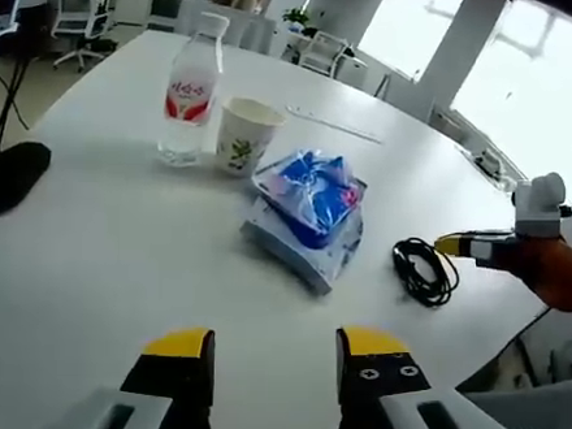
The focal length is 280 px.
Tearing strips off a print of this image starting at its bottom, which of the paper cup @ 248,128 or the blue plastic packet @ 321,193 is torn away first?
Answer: The blue plastic packet.
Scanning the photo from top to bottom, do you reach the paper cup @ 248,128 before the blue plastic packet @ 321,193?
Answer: Yes.
